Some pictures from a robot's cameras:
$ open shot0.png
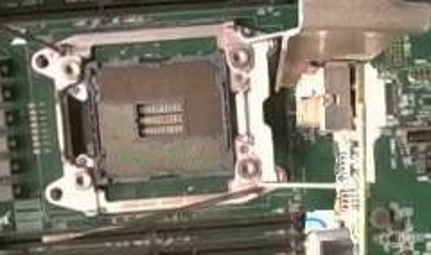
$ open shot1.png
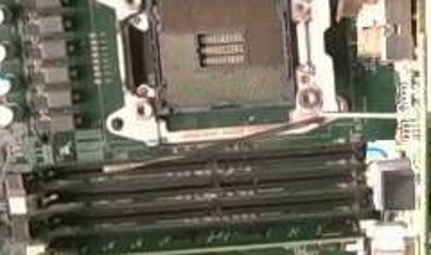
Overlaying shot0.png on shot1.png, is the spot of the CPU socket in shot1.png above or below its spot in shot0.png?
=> above
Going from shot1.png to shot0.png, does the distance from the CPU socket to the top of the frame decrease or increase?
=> increase
